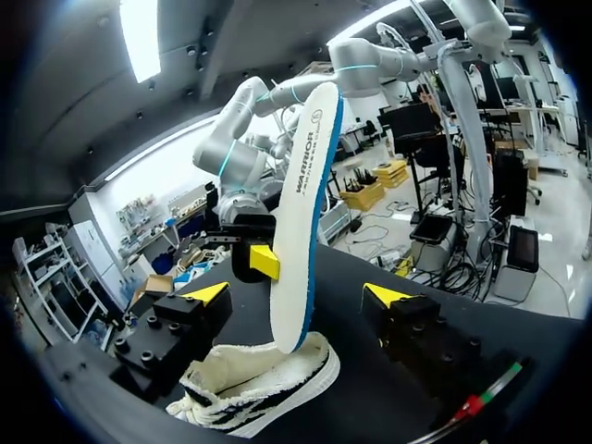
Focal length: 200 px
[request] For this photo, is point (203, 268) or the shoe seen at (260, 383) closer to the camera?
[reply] shoe seen at (260, 383)
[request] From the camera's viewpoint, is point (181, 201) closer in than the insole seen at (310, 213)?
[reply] Nope.
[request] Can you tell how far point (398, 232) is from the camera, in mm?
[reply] 1607
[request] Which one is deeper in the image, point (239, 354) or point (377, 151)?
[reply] point (377, 151)
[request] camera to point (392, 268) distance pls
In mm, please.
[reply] 1241
